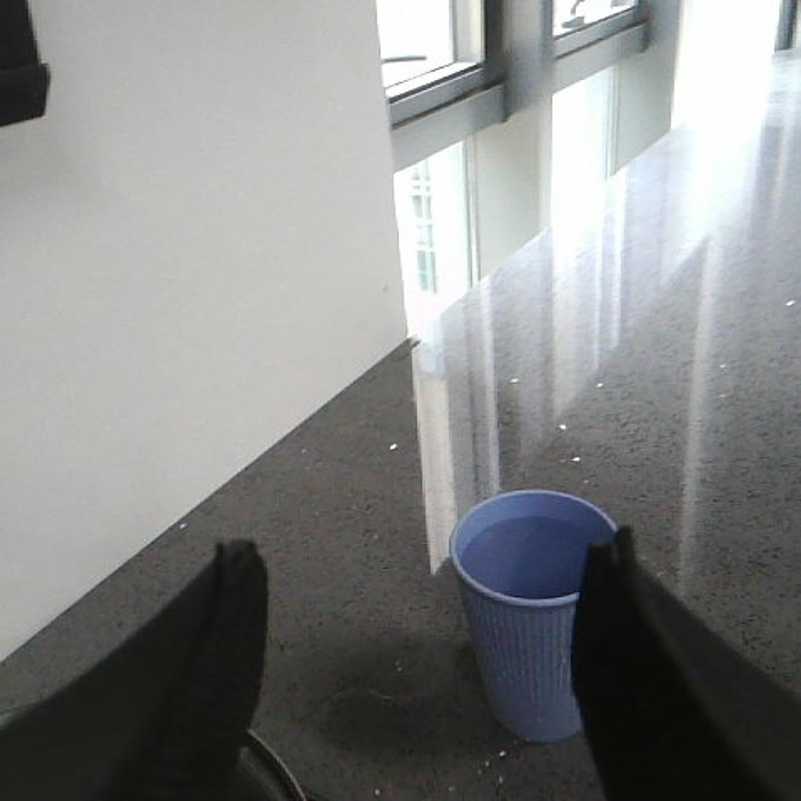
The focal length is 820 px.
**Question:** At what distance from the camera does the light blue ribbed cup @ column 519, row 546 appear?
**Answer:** Approximately 43.4 cm

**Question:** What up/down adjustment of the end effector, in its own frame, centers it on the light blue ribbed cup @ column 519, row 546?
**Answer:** Down by 16.9 cm

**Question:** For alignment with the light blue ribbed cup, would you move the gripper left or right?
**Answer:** Right

